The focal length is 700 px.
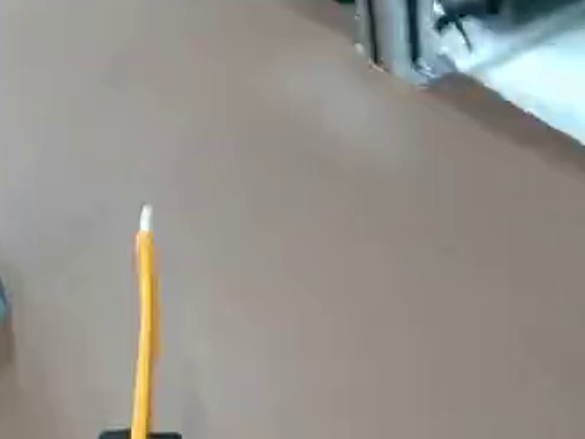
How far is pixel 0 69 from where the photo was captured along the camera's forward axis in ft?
2.11

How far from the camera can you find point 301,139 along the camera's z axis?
48.5 centimetres

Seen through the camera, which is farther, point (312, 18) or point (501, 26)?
point (312, 18)

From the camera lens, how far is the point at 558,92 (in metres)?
0.48

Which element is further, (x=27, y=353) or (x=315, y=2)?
(x=315, y=2)

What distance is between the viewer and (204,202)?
0.46 metres

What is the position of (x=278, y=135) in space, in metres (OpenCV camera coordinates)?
(-0.011, -0.058, 0.491)

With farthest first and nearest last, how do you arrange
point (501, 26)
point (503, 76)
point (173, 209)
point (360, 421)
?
1. point (501, 26)
2. point (503, 76)
3. point (173, 209)
4. point (360, 421)

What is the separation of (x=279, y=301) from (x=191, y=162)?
5.69 inches

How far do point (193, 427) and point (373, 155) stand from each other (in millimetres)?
212

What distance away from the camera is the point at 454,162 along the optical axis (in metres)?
0.44

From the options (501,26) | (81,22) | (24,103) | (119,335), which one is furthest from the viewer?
(81,22)

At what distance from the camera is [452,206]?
0.42 meters

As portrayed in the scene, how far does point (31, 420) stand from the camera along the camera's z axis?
0.36 m

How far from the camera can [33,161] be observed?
1.719ft

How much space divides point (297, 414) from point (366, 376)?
1.50 inches

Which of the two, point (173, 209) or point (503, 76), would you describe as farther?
point (503, 76)

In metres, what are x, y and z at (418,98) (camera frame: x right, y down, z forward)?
(0.084, -0.083, 0.495)

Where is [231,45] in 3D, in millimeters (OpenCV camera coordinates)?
(-53, -147, 589)

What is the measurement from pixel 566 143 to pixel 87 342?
30.5 cm

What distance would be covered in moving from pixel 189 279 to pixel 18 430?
127mm

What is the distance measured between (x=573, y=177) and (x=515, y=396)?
0.489ft

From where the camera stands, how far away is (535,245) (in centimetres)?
38.8
